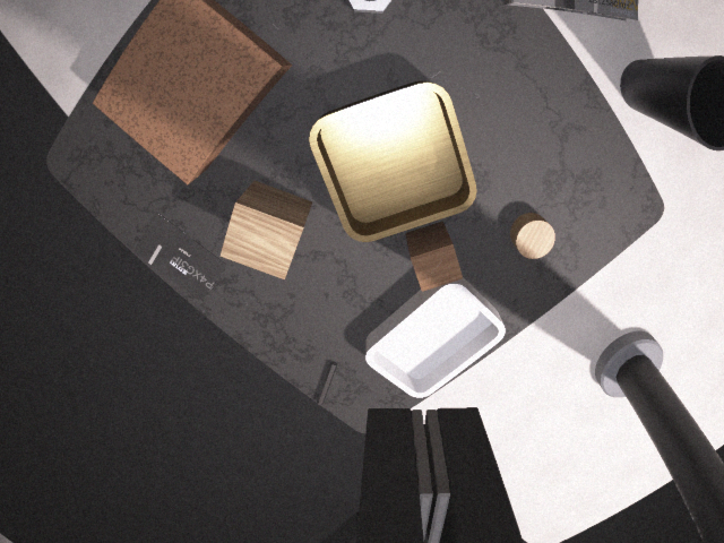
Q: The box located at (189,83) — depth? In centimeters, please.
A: 30.2 centimeters
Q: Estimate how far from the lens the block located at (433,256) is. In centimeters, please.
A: 36.1 centimeters
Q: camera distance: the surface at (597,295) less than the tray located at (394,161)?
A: no
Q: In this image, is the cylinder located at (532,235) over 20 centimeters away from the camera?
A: yes
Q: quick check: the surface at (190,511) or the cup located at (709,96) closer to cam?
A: the cup located at (709,96)
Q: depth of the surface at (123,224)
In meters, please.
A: 0.406 meters
